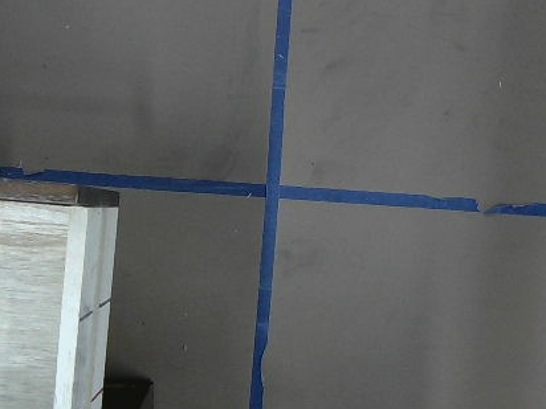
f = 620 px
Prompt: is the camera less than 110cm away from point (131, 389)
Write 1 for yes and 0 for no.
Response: 1

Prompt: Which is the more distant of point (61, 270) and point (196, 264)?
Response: point (196, 264)

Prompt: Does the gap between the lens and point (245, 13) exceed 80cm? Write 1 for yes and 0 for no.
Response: 0

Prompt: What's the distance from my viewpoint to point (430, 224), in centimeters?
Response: approximately 46cm

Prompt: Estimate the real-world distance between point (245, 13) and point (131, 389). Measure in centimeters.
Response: approximately 29cm

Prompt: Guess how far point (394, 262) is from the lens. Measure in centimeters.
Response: approximately 47cm

